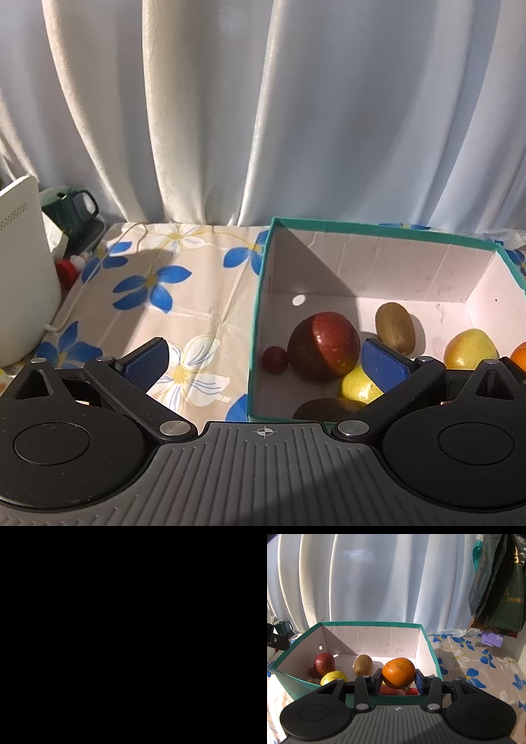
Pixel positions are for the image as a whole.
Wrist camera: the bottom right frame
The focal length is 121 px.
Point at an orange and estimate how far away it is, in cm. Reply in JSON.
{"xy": [398, 673], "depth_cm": 11.8}
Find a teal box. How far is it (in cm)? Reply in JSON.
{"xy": [370, 624], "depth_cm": 29.7}
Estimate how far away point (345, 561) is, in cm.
31.6
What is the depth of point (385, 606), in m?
0.448
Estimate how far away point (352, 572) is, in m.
0.348
